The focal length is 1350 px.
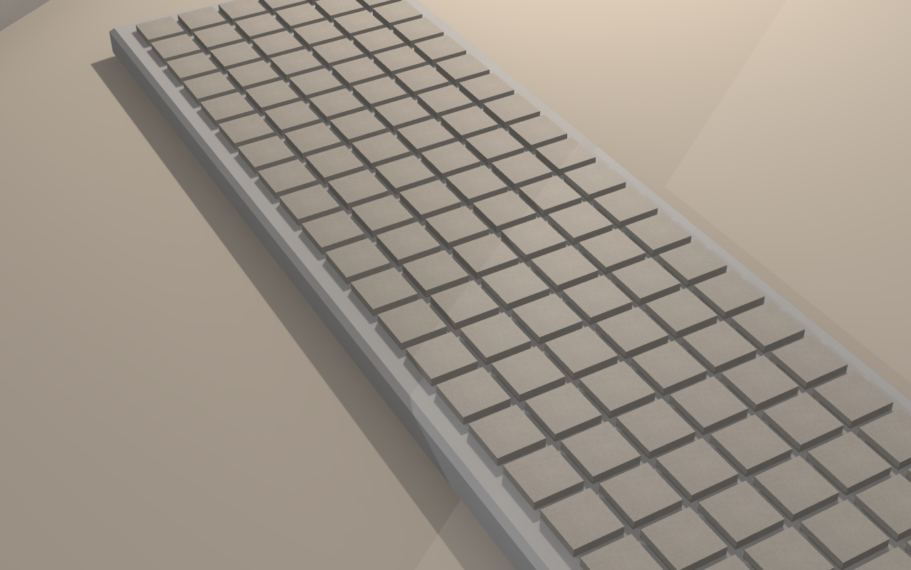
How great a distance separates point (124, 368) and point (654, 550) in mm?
182

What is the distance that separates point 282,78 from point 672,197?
0.166 m

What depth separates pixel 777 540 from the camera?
0.351m

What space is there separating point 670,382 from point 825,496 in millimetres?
58

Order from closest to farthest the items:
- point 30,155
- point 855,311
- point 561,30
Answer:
1. point 855,311
2. point 30,155
3. point 561,30

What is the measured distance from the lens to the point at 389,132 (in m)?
0.511

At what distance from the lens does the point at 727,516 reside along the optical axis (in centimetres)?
35.7

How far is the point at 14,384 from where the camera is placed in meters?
0.426

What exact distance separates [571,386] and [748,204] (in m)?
0.140

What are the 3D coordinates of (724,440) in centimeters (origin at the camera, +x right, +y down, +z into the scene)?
(7.6, 4.4, 38.0)

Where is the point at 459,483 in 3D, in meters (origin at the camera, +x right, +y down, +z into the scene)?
(0.001, 0.056, 0.380)

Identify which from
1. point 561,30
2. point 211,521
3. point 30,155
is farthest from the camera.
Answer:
point 561,30

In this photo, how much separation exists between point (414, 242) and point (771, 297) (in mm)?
118

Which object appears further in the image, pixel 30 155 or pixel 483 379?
pixel 30 155

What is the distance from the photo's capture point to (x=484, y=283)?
43.9 centimetres

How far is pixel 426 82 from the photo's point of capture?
0.540 m

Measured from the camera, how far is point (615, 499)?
0.362m

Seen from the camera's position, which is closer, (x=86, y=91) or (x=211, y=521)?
(x=211, y=521)

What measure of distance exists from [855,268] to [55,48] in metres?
0.357

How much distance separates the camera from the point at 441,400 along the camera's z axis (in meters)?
0.398

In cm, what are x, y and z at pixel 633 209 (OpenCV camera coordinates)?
(6.2, -2.6, 46.9)

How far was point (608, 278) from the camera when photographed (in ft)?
1.455

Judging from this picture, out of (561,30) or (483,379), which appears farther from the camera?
(561,30)
